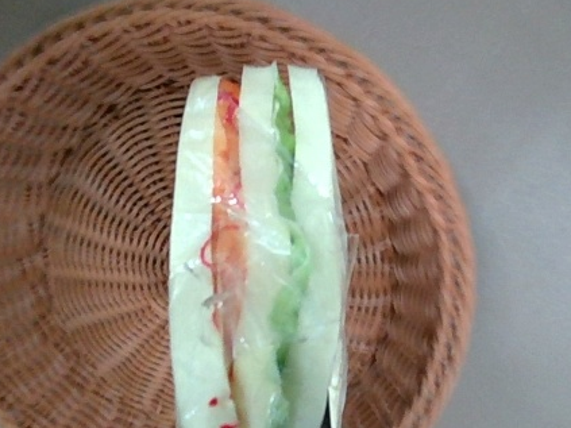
Prompt: Report the depth value at pixel (x=143, y=241). (in inches)
Response: Approximately 12.8 inches

Prompt: Tell me the distance from the viewpoint to pixel (x=525, y=199). (in inches)
Response: Approximately 11.5 inches

Prompt: Let me know the depth of pixel (x=16, y=353). (in inches)
Response: Approximately 12.9 inches

Prompt: How far is pixel (x=84, y=328) from me, looking through this camera? (in inches)
Response: Approximately 13.5 inches

Prompt: please estimate depth for pixel (x=112, y=145)
(in inches)
Response: Approximately 12.5 inches

Prompt: 10 inches — is pixel (x=223, y=263) closer than that to the camera?
Response: Yes

Prompt: what depth is pixel (x=146, y=78) at
(in inches)
Response: Approximately 11.9 inches

